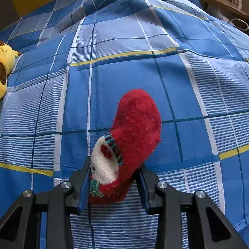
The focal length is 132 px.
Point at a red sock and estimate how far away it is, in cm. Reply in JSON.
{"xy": [130, 140], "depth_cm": 9.3}
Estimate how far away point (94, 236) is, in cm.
9.5
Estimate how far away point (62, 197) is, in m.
0.06
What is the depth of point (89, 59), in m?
0.18
